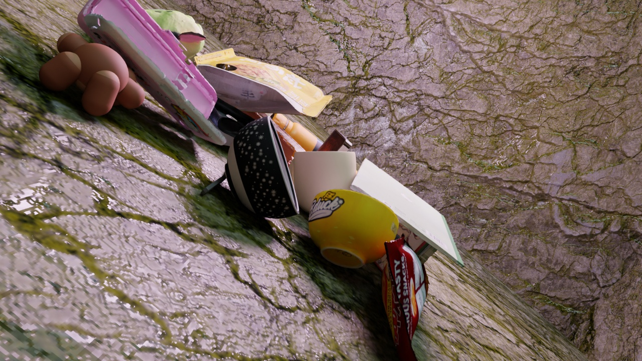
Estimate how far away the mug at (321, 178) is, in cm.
73.1
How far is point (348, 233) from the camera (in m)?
0.558
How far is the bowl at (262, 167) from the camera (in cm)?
54.0
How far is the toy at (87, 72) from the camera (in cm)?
47.3
